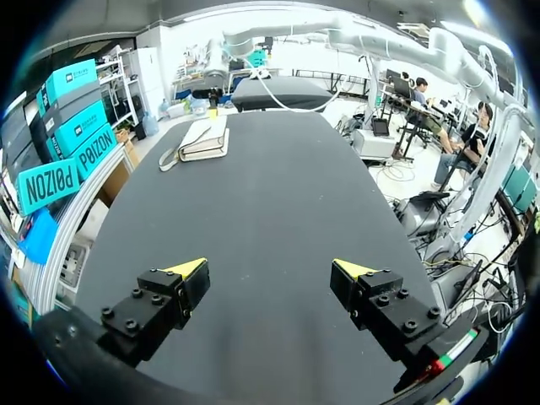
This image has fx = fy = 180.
From where the picture was taken, the surface at (380, 183) is about 1531 mm away.
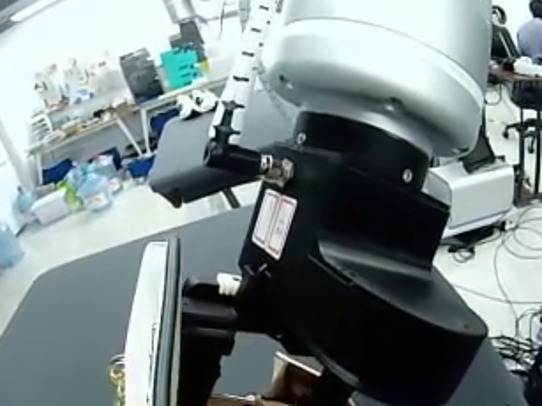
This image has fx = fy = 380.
From where the picture was taken, the surface at (203, 308) is about 153 mm away.
